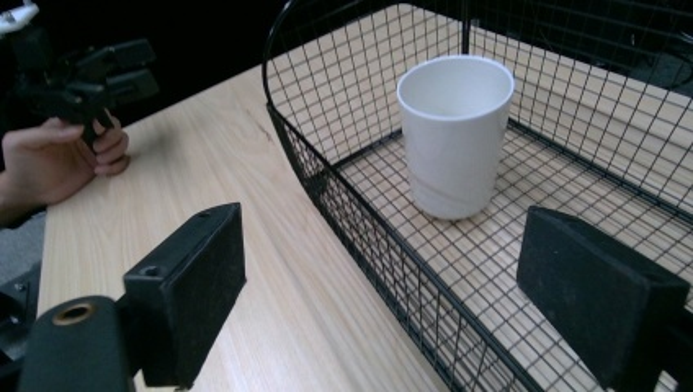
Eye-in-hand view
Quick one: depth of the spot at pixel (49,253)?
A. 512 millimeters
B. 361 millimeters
B.
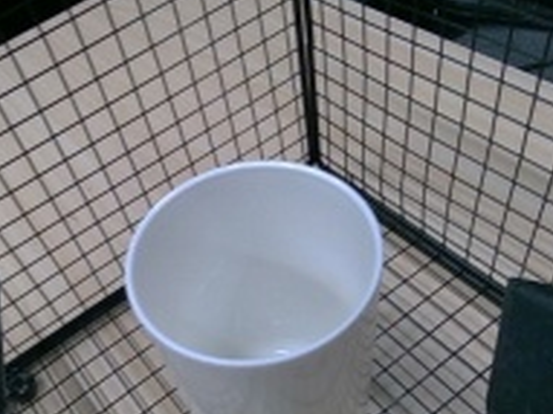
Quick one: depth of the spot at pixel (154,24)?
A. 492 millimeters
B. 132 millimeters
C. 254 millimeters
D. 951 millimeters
A.
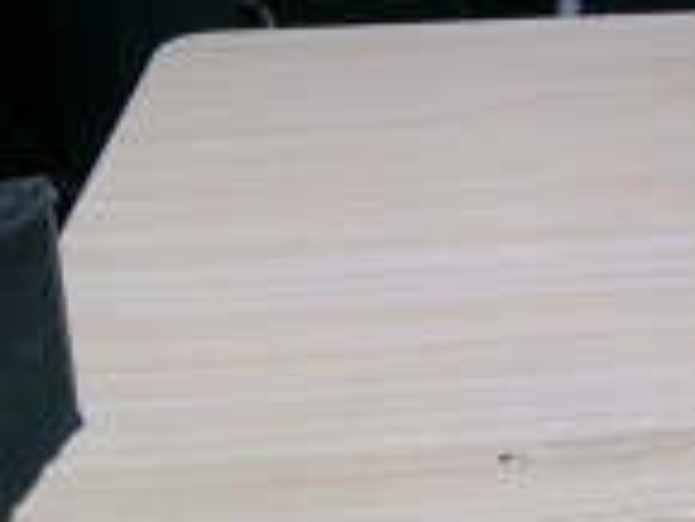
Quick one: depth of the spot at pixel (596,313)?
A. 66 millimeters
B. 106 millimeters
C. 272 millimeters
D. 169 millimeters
C.
